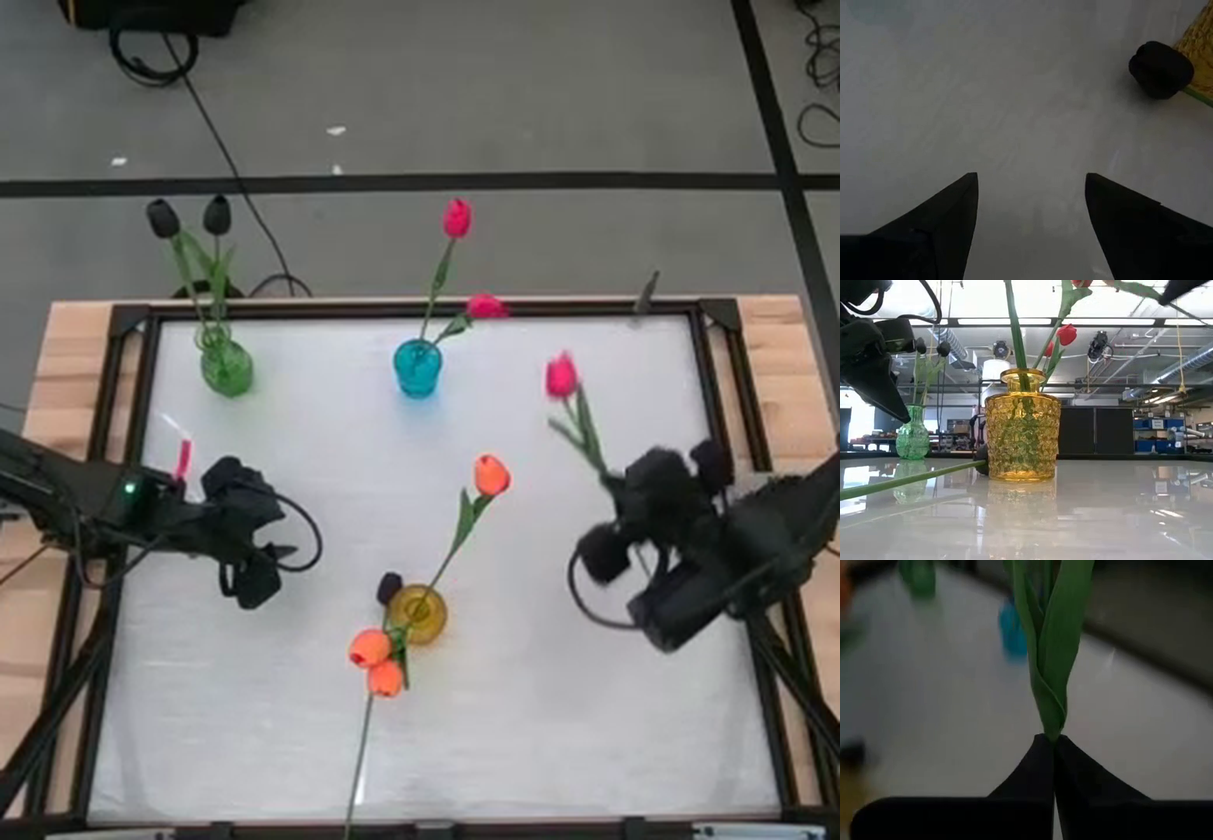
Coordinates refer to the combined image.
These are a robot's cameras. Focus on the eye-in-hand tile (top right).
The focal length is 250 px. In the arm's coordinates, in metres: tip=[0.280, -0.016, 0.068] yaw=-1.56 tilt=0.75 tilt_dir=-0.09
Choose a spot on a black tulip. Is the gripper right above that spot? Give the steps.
Black tulip: at (1162, 69)
Spot straight below the gripper: (1015, 209)
Error right in the image ≈ 0.102 m
Error up in the image ≈ 0.093 m
Image right, in the arm's axes = (cos(yaw), sin(yaw)) = (cos(-1.56), sin(-1.56)) = (0.011, -1.000)
Image up, in the arm's axes = (-sin(yaw), cos(yaw)) = (1.000, 0.011)
Move = error right × image right + error up × image up = 0.102 × (0.011, -1.000) + 0.093 × (1.000, 0.011) = (0.094, -0.101) m
Goal = tip + move = (0.280, -0.016) + (0.094, -0.101) = (0.374, -0.117) m
Distance to move = √(0.094² + (-0.101)²) = 0.138 m
Lined up (within 0.02 m)? 0.138 ≥ 0.02, so no
